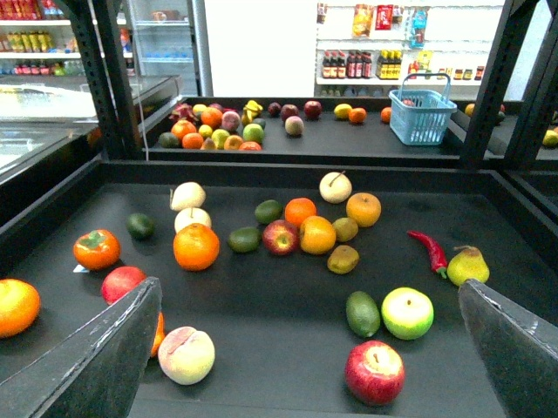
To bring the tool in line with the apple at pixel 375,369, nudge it right.
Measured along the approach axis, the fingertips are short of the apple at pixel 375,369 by 22.5 centimetres.
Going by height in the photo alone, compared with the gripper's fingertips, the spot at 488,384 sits lower.
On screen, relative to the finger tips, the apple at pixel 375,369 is lower.
